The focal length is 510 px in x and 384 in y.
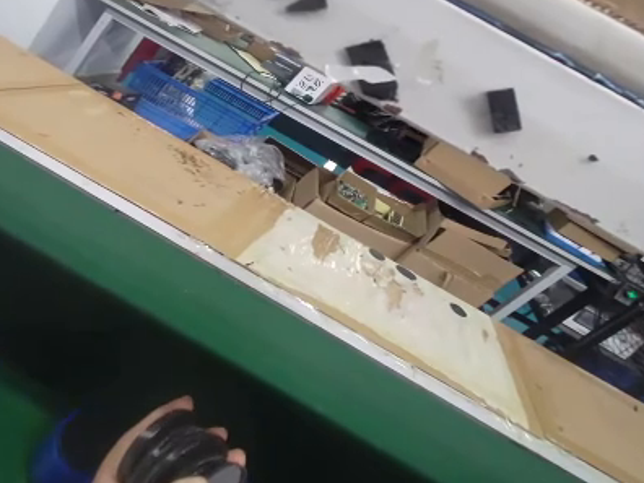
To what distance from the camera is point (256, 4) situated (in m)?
0.12

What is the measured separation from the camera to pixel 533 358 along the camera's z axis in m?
1.03

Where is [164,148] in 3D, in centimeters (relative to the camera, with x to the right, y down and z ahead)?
(-27.9, -21.4, 86.4)

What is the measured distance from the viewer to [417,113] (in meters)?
0.14

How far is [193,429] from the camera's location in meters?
0.34

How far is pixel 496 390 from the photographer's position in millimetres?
829

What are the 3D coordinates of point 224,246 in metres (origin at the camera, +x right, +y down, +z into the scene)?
(-0.136, 0.006, 0.727)

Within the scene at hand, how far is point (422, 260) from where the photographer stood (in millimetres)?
2158

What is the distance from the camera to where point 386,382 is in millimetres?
685

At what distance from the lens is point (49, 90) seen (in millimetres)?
801

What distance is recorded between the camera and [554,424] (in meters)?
0.85

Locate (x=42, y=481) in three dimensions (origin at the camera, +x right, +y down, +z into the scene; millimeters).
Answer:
(-185, 201, 393)
